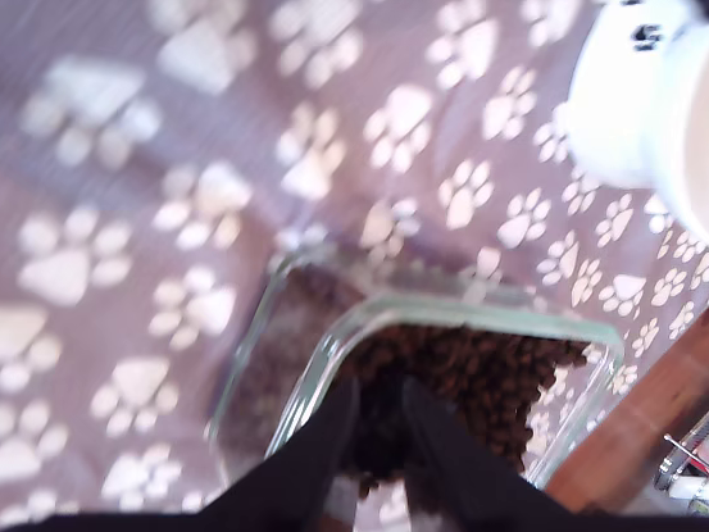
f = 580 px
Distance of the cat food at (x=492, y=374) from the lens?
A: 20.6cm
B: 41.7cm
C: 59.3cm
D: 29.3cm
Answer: D
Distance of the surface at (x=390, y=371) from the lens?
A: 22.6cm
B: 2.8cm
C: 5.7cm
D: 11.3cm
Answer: A
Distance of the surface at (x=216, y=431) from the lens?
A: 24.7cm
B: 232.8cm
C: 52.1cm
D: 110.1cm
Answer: A
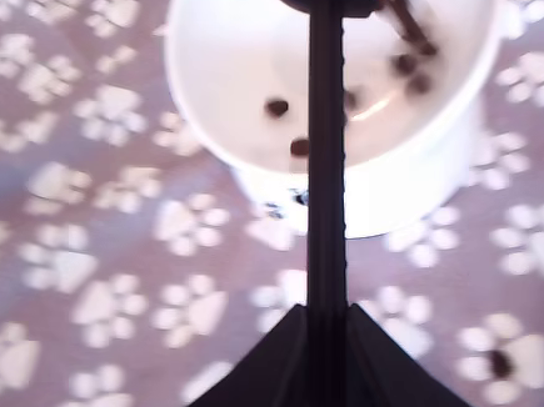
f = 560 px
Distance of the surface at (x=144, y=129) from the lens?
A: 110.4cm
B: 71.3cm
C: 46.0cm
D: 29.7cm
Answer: D
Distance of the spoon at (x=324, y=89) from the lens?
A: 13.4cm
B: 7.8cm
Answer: A
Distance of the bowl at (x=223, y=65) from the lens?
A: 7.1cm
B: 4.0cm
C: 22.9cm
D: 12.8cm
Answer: C
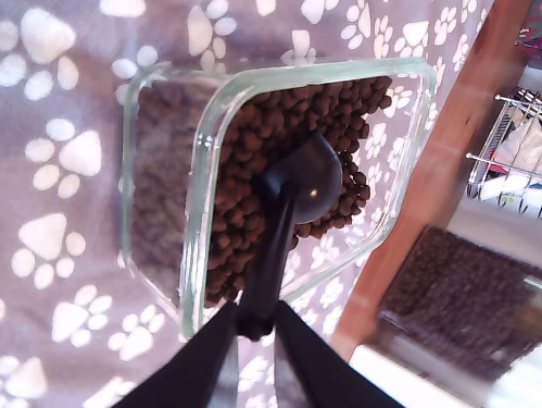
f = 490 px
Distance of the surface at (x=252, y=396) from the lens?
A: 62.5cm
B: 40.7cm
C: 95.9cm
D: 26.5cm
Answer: B
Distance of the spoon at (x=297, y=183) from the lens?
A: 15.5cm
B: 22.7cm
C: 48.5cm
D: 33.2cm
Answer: B
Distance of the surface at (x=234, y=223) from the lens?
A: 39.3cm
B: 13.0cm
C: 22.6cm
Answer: C
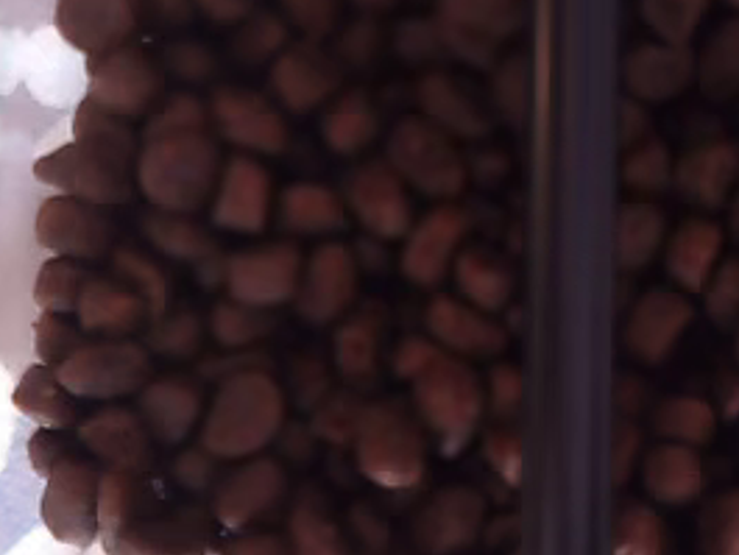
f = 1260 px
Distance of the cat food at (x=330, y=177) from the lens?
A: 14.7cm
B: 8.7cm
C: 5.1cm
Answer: A
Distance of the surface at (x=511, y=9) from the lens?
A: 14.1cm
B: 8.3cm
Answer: A
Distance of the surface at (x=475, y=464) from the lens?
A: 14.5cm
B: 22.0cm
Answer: A
